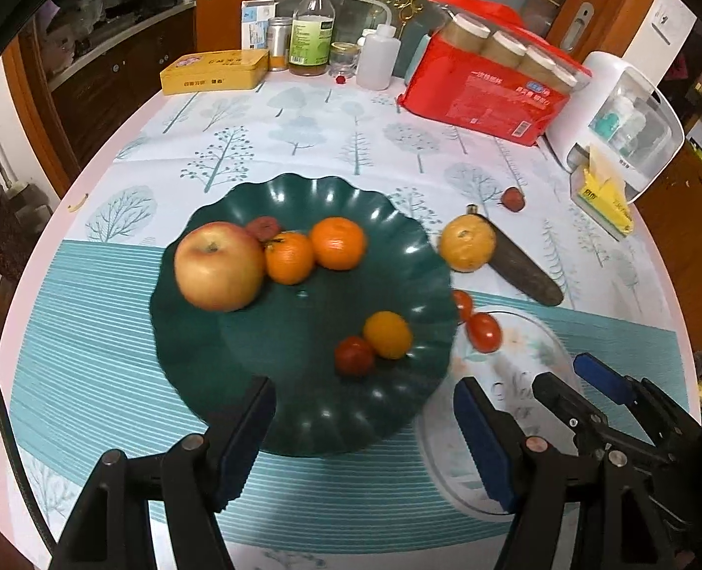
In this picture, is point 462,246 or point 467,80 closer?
point 462,246

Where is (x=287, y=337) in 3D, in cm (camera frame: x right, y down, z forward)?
(-4.8, 3.9, 22.3)

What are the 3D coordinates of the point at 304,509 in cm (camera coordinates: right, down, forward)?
(-3.4, 15.4, 16.7)

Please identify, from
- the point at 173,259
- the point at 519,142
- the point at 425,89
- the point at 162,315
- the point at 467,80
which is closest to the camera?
the point at 162,315

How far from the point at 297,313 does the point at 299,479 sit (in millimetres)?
124

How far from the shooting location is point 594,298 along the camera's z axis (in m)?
0.317

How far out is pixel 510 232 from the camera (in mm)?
337

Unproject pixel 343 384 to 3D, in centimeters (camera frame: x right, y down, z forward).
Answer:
(-0.6, 7.2, 21.2)

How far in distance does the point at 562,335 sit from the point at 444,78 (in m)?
0.384

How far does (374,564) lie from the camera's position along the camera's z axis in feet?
0.492

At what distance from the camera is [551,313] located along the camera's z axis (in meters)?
0.288

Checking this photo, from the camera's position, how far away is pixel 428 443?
0.669ft

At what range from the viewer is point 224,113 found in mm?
370

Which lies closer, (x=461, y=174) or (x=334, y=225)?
(x=334, y=225)

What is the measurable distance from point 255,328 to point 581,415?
0.223 m

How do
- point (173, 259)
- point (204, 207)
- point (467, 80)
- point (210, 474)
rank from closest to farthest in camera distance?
1. point (210, 474)
2. point (173, 259)
3. point (204, 207)
4. point (467, 80)

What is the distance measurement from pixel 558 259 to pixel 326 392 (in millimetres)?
338

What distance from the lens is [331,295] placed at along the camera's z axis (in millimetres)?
245

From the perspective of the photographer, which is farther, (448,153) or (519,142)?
(519,142)

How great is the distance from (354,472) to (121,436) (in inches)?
7.18

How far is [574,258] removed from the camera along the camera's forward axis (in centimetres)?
34.4

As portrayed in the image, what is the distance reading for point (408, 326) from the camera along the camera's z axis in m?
0.241

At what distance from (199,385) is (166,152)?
12.01 inches
